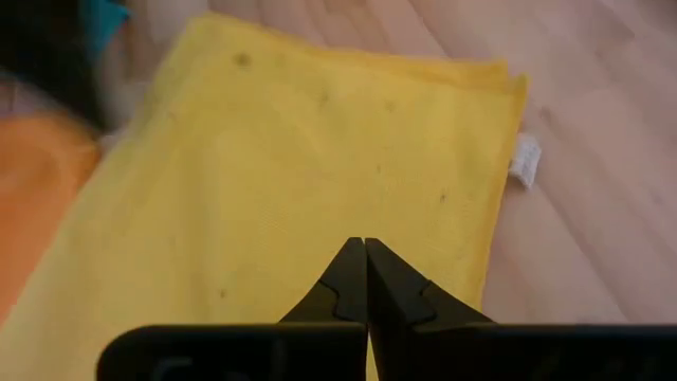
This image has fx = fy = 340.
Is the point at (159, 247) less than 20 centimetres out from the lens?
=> Yes
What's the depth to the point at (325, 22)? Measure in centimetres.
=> 21.3
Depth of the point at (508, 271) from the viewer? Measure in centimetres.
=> 14.3
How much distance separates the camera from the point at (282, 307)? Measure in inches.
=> 5.8
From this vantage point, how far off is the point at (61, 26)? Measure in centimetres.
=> 14.8
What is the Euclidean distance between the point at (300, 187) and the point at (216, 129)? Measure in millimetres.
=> 61
